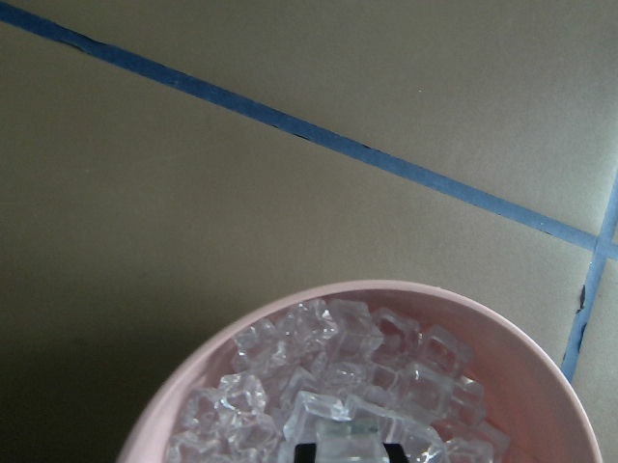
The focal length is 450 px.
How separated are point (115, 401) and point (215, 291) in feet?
0.27

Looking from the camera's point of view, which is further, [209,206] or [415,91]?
[415,91]

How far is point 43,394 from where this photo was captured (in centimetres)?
24.1

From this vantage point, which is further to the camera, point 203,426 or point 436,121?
point 436,121

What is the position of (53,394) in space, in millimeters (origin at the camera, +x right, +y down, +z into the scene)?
(-140, 89, 242)

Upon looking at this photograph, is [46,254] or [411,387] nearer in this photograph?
[411,387]

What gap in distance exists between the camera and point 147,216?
0.825ft

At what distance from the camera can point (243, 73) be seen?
26.1 centimetres

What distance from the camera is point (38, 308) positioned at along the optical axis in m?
0.24

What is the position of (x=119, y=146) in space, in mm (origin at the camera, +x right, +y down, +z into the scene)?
(-107, -47, 250)

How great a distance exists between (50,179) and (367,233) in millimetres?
181

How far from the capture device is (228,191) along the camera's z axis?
25.8cm

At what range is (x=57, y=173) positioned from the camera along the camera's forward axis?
0.24m

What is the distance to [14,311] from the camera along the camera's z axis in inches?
9.45

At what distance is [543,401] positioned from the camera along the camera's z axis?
7.84 inches

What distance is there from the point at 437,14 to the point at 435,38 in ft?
0.05

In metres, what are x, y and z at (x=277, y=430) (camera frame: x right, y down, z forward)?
(-0.015, 0.093, 0.208)

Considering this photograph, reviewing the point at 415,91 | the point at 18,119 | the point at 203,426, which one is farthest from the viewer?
the point at 415,91

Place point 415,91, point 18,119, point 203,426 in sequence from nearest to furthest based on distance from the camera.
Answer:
point 203,426 < point 18,119 < point 415,91

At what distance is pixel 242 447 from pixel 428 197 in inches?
6.89

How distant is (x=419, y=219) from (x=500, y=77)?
10.7 centimetres

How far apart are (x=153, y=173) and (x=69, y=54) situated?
7.9 cm

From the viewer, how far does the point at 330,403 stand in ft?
0.69
